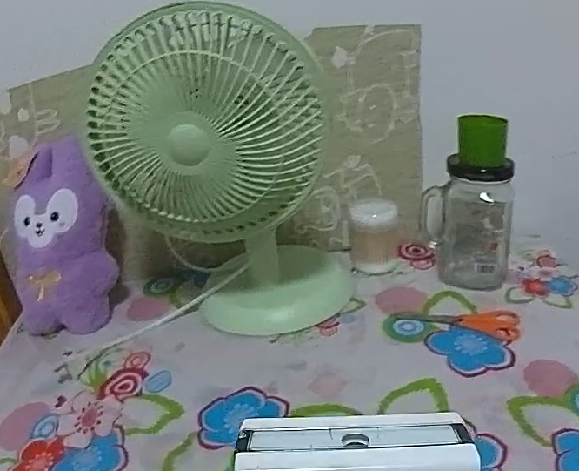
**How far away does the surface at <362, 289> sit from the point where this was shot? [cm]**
59.1

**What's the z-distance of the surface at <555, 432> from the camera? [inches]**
14.1

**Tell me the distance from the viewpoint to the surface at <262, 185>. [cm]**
43.7

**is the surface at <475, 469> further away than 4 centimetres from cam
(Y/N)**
Y

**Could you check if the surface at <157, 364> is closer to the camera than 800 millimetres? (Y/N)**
Y

